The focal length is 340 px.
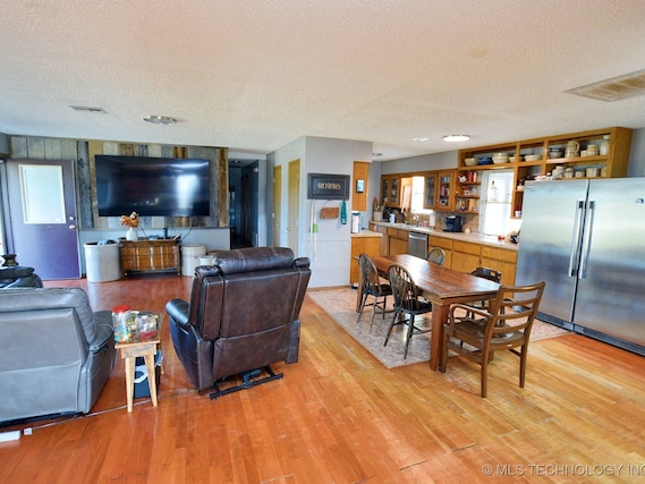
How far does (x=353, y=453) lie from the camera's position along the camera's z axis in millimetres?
2083

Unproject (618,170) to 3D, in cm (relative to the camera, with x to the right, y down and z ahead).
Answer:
(368, -89, 425)

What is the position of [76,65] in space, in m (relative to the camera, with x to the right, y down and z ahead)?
(-1.78, -1.28, 2.49)

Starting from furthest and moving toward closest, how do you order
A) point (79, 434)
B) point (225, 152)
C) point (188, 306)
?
point (225, 152) → point (188, 306) → point (79, 434)

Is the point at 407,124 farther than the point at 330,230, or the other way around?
the point at 330,230

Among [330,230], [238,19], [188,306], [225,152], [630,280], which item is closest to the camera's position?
[238,19]

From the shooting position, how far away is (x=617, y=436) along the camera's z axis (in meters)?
2.29

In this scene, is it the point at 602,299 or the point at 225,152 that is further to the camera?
the point at 225,152

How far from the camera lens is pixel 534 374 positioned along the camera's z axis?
3080 mm

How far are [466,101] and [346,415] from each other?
291 cm

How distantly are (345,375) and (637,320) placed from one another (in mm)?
3093

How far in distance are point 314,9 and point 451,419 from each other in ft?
8.77

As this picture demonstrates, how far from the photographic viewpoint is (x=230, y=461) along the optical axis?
200 cm

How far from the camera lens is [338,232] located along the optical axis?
5663mm

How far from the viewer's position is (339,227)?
565cm

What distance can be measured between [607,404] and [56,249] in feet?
25.2

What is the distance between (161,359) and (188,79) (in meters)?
2.32

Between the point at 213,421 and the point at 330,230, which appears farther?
the point at 330,230

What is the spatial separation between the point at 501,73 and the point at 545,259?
2813 millimetres

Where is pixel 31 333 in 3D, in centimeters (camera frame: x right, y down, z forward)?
(-173, 55, 205)

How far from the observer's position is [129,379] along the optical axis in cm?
241

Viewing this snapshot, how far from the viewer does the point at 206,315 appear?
2.40m

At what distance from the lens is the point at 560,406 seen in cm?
261
